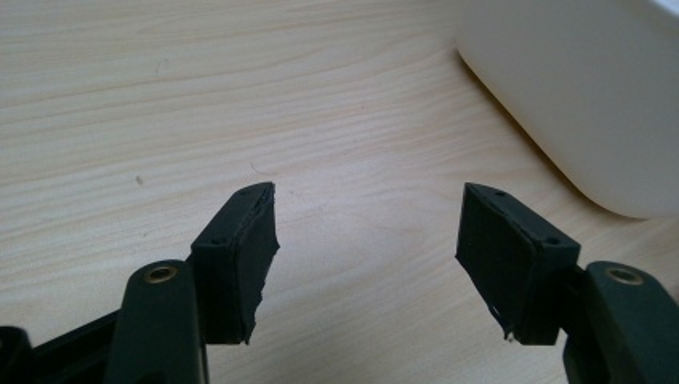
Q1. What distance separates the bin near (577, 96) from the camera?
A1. 16.0 cm.

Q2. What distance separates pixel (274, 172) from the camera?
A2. 17.0 cm.

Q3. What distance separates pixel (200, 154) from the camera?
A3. 17.1 cm.

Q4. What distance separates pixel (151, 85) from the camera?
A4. 19.3 cm.

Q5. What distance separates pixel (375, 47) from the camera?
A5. 23.6 cm.

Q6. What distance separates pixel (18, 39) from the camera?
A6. 20.1 cm.

